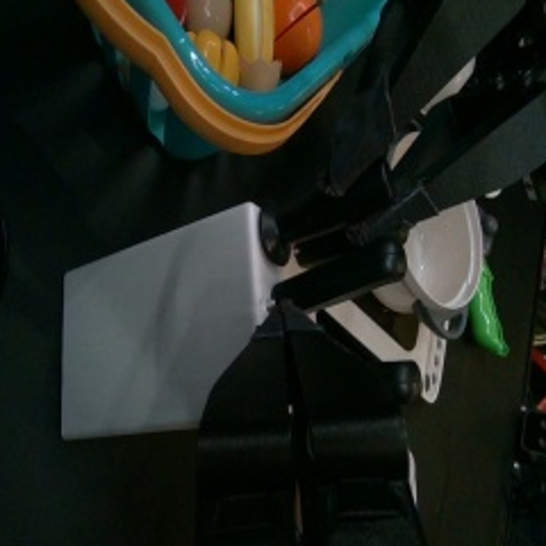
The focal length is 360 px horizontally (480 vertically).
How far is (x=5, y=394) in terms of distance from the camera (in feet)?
0.679

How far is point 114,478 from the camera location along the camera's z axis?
0.231 m

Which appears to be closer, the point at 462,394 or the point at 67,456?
the point at 67,456

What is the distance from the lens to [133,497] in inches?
9.28

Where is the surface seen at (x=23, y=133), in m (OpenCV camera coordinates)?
(-0.162, -0.068, 0.229)

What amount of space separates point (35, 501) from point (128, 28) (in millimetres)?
210

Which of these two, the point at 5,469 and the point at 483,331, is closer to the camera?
the point at 5,469

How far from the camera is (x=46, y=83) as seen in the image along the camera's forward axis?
9.41 inches

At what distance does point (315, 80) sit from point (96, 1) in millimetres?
134

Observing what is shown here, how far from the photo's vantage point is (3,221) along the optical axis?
0.215 meters

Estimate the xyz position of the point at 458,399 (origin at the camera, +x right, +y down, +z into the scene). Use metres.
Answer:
(0.239, 0.122, 0.458)

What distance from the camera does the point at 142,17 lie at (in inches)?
7.54

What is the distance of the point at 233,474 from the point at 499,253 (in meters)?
0.605

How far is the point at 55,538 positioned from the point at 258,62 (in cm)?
28.1

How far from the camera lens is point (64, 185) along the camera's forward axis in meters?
0.237

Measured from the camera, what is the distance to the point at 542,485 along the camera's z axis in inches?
19.14

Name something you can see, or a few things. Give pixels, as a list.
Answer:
- handles (344, 230)
